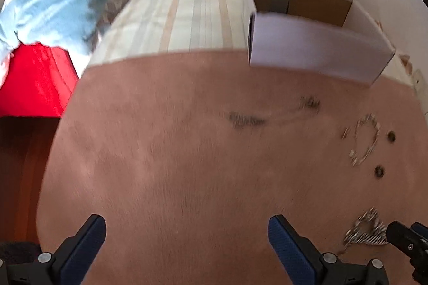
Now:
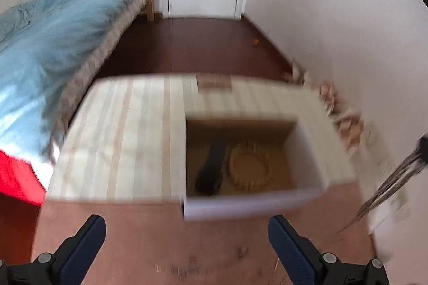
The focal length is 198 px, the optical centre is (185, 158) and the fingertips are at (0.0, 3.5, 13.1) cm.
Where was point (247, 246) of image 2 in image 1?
[320, 98]
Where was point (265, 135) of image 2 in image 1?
[325, 15]
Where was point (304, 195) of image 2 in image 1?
[375, 40]
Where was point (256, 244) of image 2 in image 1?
[332, 101]
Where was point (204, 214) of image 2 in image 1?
[277, 39]
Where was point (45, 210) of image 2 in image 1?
[82, 79]
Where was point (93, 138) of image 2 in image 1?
[144, 14]
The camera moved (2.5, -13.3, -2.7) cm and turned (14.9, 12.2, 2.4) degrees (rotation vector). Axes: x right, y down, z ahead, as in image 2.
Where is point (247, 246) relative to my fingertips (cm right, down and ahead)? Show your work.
Match in image 1: (320, 98)
Lens distortion: too large to triangulate
Estimated depth ≈ 23.3 cm
Right of the camera ≈ 8.2 cm
Down from the camera ≈ 11.6 cm
Offset = (right, down, depth) - fingertips = (8.2, 11.6, 23.3) - (0.0, 3.5, 13.1) = (8.2, 8.1, 10.2) cm
Between the fingers? no
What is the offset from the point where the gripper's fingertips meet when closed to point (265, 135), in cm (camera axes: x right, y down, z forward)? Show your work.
Match in image 1: (325, 15)
Lens distortion: too large to triangulate
Estimated depth ≈ 28.9 cm
Right of the camera ≈ 12.5 cm
Down from the camera ≈ -3.6 cm
Offset = (right, down, depth) - fingertips = (12.5, -3.6, 28.9) - (0.0, 3.5, 13.1) = (12.5, -7.1, 15.8) cm
Between the fingers? no
